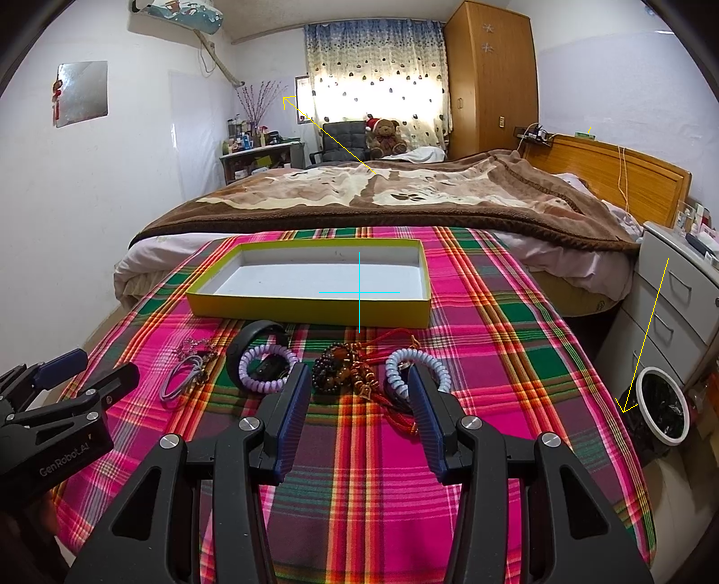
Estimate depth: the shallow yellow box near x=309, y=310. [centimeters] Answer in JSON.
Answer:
{"estimate_cm": 26.6}
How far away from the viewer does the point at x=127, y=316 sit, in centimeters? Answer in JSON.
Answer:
{"estimate_cm": 30.0}
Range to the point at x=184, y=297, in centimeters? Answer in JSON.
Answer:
{"estimate_cm": 34.1}
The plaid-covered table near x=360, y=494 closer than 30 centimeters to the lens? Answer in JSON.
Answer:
{"estimate": true}
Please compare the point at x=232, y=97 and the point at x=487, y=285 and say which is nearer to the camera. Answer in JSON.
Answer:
{"estimate": "point at x=487, y=285"}
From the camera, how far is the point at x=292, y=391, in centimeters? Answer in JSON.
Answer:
{"estimate_cm": 9.4}
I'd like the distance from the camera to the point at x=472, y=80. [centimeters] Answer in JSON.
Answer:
{"estimate_cm": 144.8}
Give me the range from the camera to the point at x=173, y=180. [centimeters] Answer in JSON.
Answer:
{"estimate_cm": 153.7}
